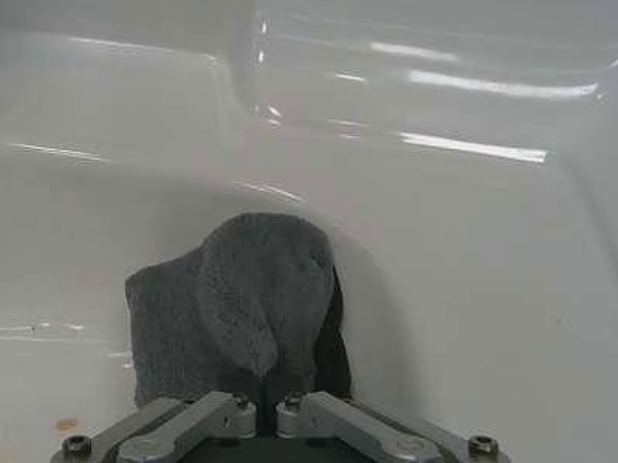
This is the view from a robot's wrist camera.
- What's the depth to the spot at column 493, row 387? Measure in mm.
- 217 millimeters.
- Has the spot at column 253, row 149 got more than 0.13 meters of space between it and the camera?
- Yes.
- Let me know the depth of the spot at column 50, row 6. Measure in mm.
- 311 millimeters.
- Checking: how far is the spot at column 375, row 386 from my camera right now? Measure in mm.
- 218 millimeters.
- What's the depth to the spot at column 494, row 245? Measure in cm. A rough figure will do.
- 26 centimeters.
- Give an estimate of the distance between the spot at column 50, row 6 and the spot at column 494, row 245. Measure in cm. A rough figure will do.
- 25 centimeters.
